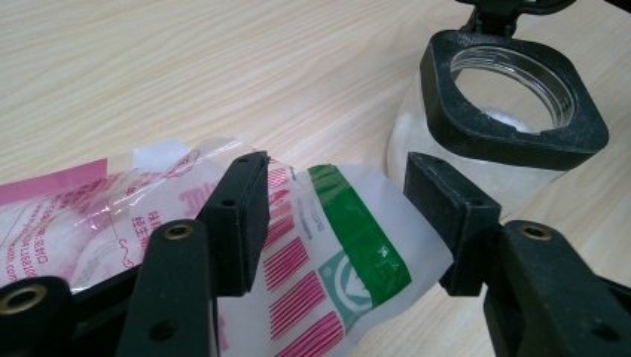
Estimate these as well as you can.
Of the spot at pixel (90, 161) and the spot at pixel (444, 54), which has the smaller depth?
Options: the spot at pixel (90, 161) | the spot at pixel (444, 54)
Answer: the spot at pixel (444, 54)
Find out if the spot at pixel (280, 73) is farther than 40 centimetres from the camera
Options: Yes | No
Answer: No
Give me the difference in range between the spot at pixel (133, 58) and the spot at pixel (94, 159), the first being farther.
Options: 5.2 centimetres | 9.4 centimetres
Answer: 5.2 centimetres
How far off is the spot at pixel (450, 206) from whoever took this picture?
Options: 7.9 centimetres | 3.7 centimetres
Answer: 7.9 centimetres
Depth to the spot at pixel (478, 152), please.
Options: 8.4 centimetres | 13.3 centimetres | 33.6 centimetres | 21.2 centimetres
Answer: 13.3 centimetres
Distance between the spot at pixel (133, 58) and the spot at pixel (90, 161) please
Options: 9.8 centimetres | 4.7 centimetres | 20.6 centimetres | 2.2 centimetres
Answer: 9.8 centimetres
How far apart are the spot at pixel (444, 54) and the spot at pixel (478, 152) in real space, point to point?
Options: 5.2 centimetres | 3.1 centimetres | 1.8 centimetres | 8.9 centimetres
Answer: 5.2 centimetres
